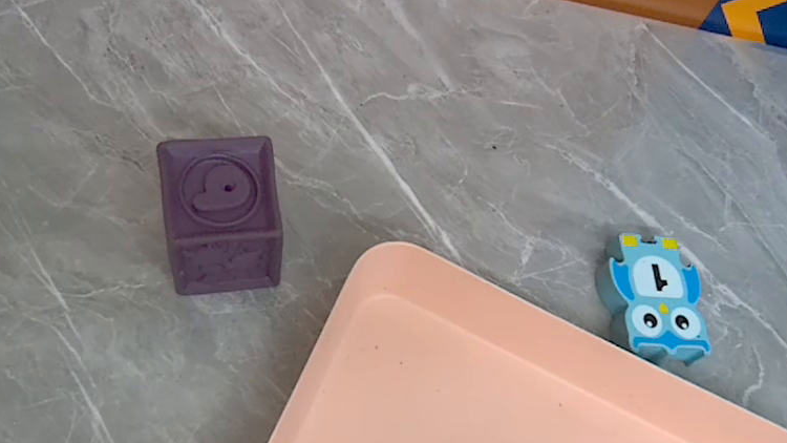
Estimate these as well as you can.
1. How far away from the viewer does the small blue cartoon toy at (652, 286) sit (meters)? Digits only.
0.392
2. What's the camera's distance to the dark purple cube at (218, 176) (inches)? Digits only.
13.4
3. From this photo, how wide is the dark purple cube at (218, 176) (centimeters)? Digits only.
5.3
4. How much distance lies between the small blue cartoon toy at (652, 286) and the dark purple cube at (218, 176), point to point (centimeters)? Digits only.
24.1
